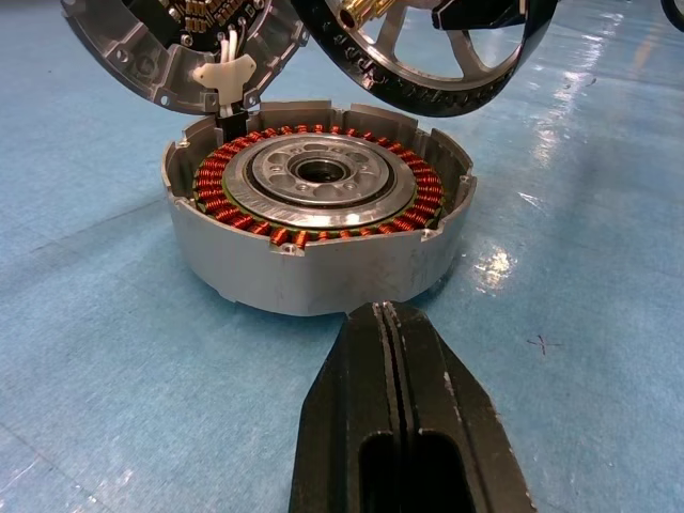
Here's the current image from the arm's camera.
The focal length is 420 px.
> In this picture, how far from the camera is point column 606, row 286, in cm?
Close to 15.9 cm.
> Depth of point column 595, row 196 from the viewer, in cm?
Approximately 21.2 cm.
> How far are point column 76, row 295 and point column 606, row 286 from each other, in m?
That's roughly 0.187 m.
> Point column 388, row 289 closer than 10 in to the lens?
Yes.
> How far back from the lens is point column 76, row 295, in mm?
135 mm or so.
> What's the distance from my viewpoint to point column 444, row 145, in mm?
Looks like 164 mm.
